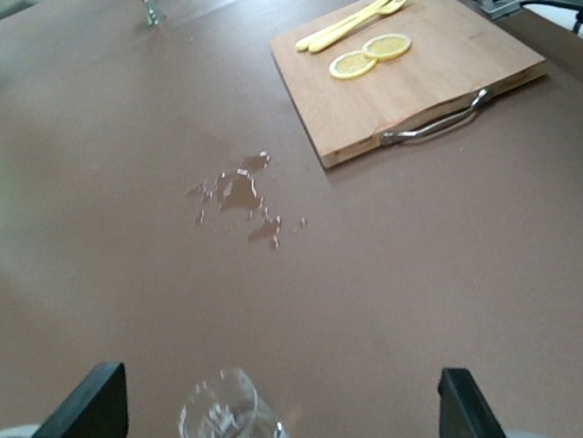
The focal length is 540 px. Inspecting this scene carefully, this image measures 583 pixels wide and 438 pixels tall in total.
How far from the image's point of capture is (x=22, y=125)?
3.016 feet

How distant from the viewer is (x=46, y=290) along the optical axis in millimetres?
554

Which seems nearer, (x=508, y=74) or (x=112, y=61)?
(x=508, y=74)

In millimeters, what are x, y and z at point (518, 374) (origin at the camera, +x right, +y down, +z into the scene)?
(135, 92, 316)

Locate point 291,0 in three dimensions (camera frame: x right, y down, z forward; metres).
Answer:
(0.000, -0.376, 0.900)

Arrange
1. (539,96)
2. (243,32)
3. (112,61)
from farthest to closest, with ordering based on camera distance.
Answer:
1. (112,61)
2. (243,32)
3. (539,96)

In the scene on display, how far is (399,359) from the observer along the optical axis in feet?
1.158

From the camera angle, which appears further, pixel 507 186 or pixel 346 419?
pixel 507 186

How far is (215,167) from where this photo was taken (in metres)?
0.604

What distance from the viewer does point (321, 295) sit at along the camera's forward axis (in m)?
0.415

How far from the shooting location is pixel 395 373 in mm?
348

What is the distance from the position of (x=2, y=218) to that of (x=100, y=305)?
11.25 inches

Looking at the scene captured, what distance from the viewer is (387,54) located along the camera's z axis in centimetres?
59.8

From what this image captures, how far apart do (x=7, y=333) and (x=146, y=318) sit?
0.156m

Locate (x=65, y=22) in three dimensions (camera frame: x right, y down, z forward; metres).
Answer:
(-0.567, -0.494, 1.346)

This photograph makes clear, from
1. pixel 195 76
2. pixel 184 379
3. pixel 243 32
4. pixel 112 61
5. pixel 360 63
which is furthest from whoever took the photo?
pixel 112 61

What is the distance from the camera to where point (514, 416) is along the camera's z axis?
0.988 ft

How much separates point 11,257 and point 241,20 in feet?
1.762

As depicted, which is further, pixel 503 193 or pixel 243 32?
pixel 243 32

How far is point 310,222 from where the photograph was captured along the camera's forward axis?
48.0 centimetres

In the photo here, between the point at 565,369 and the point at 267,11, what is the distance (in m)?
0.768

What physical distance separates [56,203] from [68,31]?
2.531ft

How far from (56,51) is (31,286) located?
0.791m
